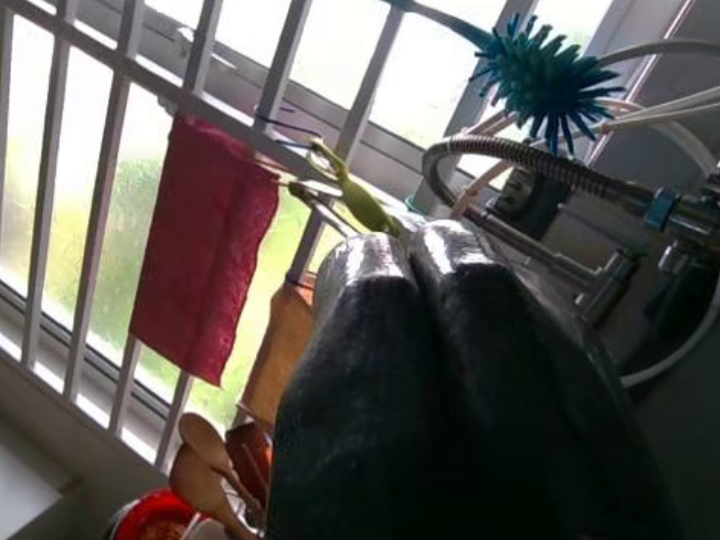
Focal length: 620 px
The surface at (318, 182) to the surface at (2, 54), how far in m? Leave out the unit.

0.57

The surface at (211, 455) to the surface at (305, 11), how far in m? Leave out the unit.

0.56

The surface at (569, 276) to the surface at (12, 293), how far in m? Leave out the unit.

1.03

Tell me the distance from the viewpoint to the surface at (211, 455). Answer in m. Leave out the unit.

0.80

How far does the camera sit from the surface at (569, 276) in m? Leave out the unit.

0.52

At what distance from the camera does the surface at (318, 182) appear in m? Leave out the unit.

0.67

